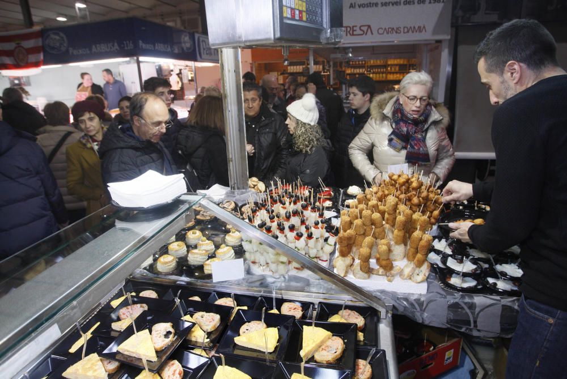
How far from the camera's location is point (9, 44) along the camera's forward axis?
7574 mm

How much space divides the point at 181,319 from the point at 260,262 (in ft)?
2.22

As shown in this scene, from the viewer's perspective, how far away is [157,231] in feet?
4.76

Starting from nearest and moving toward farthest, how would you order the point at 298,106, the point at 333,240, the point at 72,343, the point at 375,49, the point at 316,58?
1. the point at 72,343
2. the point at 333,240
3. the point at 298,106
4. the point at 375,49
5. the point at 316,58

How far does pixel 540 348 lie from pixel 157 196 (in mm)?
1999

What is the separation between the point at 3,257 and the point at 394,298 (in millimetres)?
3283

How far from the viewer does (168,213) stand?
1.59 meters

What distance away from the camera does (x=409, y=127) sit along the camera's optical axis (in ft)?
11.3

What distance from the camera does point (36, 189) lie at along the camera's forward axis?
313cm

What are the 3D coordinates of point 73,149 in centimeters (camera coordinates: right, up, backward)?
(-257, 49, -418)

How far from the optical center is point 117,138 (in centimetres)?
284

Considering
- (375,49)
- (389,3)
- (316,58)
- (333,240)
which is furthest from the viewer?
(316,58)

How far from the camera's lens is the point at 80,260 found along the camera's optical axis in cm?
124

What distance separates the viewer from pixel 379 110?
370 cm

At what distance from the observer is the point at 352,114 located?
17.0 feet

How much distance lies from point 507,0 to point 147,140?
5.27 metres

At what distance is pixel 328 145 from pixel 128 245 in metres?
2.89

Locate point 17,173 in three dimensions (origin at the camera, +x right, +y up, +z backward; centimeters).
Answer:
(-230, 14, -296)

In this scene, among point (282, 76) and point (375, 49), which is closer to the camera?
point (375, 49)

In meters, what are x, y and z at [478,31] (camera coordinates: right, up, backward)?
(3.03, 2.46, -5.31)

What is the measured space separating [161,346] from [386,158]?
2851mm

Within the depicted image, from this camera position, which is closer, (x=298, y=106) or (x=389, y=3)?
(x=298, y=106)
